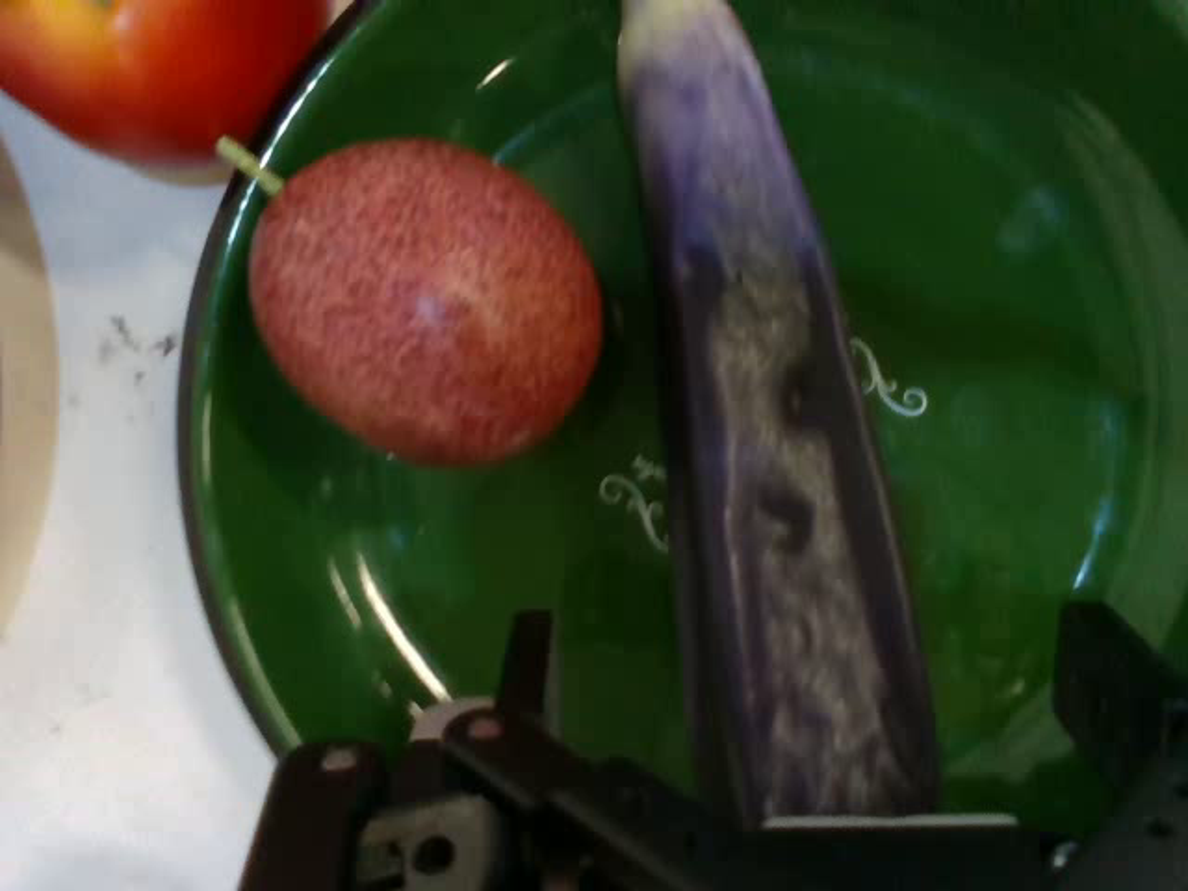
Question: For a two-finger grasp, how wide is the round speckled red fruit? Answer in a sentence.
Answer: In reality, the round speckled red fruit is 6.6 cm wide.

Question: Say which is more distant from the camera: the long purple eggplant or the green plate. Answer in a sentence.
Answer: Between the long purple eggplant and the green plate, the greater distance from the camera belongs to the green plate.

